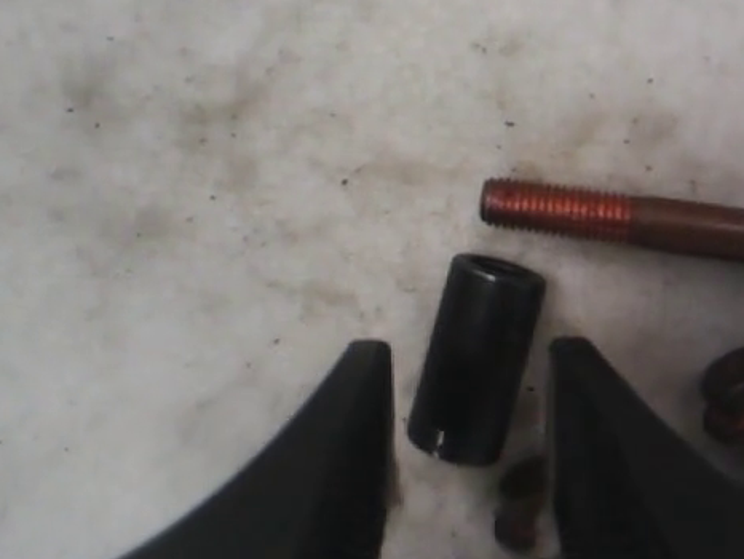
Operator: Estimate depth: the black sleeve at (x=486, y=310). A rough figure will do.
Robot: 13 centimetres
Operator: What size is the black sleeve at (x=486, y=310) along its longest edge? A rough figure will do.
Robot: 4 centimetres
